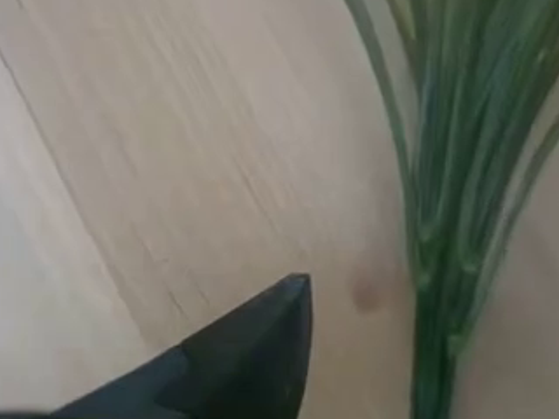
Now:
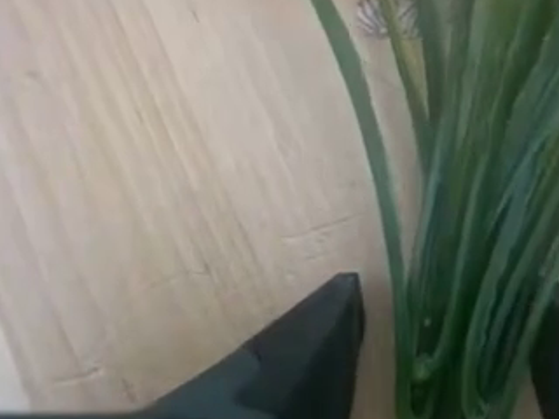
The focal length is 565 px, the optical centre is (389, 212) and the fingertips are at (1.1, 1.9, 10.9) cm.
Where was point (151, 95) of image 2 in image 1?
[189, 45]
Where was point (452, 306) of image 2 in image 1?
[445, 187]
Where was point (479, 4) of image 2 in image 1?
out of view
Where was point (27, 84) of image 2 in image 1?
[89, 42]
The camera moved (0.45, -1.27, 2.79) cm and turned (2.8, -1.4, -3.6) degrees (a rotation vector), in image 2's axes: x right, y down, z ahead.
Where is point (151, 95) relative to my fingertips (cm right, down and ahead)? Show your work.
In image 1: (189, 45)
Lens distortion: small
Corrected for the turn = (189, 45) rotated by (-2.8, 1.4, 3.6) degrees = (217, 64)
Disparity in x = 217 - 151 = 66 px
Pixels from centre = 217 - 389 = -172 px
Depth = (focal length * move right - pixels from centre * move ahead) / disparity = (565 * 0.45 - (-172) * 2.79) / 66 = (254.25 - (-479.88)) / 66 = 734.13 / 66 = 11.1 cm
Right of the camera = (x - centre x) * depth / focal length = (151 - 389) * 11.1 / 565 = -4.7 cm
Down from the camera = (y - centre y) * depth / focal length = (95 - 212) * 11.1 / 565 = -2.3 cm
From the fingertips = (right, down, depth) - fingertips = (-4.7, -2.3, 11.1) - (1.1, 1.9, 10.9) = (-5.8, -4.2, 0.2) cm
Would the fingertips close on that exact spot? no
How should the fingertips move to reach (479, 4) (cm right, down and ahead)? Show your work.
In image 1: out of view, so can't triangulate
Depth by eye ≈ 10.2 cm
Right of the camera = (x - centre x) * depth / focal length = (479 - 389) * 10.2 / 565 = 1.6 cm
Down from the camera = (y - centre y) * depth / focal length = (4 - 212) * 10.2 / 565 = -3.8 cm
From the fingertips = (right, down, depth) - fingertips = (1.6, -3.8, 10.2) - (1.1, 1.9, 10.9) = (0.5, -5.7, -0.7) cm
Would the fingertips close on that exact spot? no
